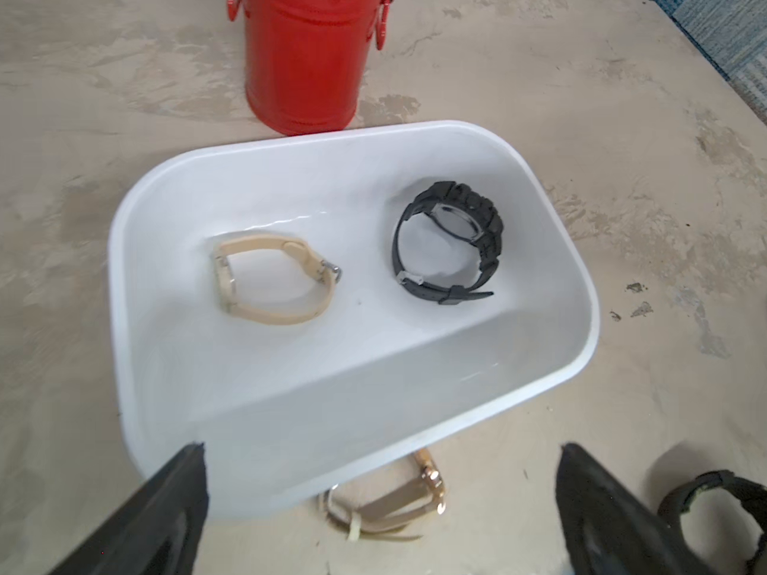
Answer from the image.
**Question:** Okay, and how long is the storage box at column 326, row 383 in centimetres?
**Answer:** 24.2 centimetres

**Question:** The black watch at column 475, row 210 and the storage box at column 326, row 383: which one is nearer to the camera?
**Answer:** the storage box

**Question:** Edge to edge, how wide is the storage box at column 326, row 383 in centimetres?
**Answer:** 16.6 centimetres

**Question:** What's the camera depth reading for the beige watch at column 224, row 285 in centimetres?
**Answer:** 23.0 centimetres

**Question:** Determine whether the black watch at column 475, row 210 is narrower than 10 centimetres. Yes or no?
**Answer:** yes

